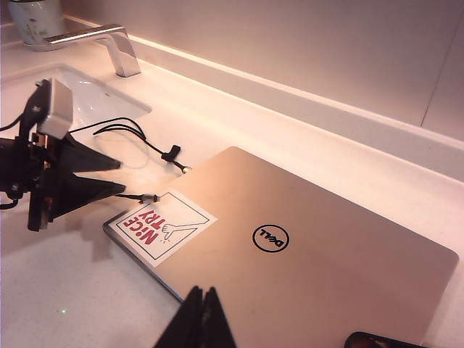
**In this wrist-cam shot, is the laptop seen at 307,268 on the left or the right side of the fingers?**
right

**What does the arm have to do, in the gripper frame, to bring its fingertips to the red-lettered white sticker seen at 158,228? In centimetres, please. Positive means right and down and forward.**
-8.5, 17.0, 22.5

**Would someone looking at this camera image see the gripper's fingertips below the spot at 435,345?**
no

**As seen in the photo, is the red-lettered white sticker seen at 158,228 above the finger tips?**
yes

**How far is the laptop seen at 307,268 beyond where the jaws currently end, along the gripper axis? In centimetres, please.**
17.2

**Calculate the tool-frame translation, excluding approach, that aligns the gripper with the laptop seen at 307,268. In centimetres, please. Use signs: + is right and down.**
7.6, 17.3

